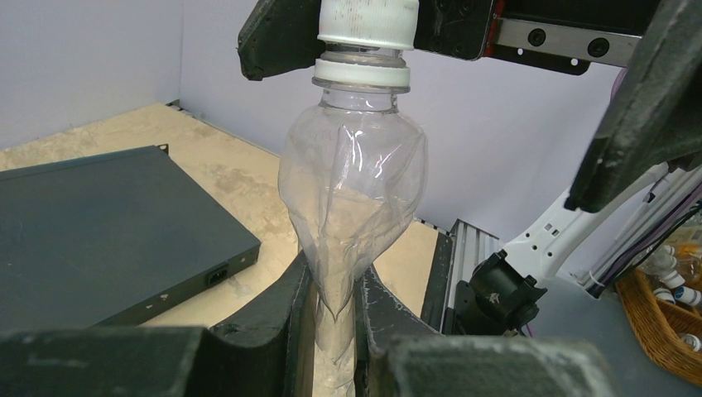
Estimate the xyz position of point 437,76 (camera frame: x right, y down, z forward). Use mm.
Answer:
(154, -232, 670)

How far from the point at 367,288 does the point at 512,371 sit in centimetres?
7.2

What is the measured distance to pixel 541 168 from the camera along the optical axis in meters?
0.69

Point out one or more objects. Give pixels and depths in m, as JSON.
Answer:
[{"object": "fitted cap", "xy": [367, 21], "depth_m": 0.101}, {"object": "held bottle", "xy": [356, 174], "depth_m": 0.110}]

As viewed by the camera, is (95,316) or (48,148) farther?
(48,148)

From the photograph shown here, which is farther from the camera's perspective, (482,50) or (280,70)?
(482,50)

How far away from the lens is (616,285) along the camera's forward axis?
0.76 meters

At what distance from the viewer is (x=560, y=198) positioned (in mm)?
437

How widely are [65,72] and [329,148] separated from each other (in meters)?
0.72

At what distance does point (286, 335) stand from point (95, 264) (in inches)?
17.21

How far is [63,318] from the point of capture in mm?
348

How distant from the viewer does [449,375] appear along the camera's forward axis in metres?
0.03

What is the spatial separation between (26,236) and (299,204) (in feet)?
1.51

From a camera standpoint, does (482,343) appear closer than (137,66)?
Yes

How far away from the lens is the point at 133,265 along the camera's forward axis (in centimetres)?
41.9

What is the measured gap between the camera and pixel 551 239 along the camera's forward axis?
431mm

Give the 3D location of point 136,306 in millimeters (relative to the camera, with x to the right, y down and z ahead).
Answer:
(-238, 116, 384)

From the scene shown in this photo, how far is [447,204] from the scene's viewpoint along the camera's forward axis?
0.79 m
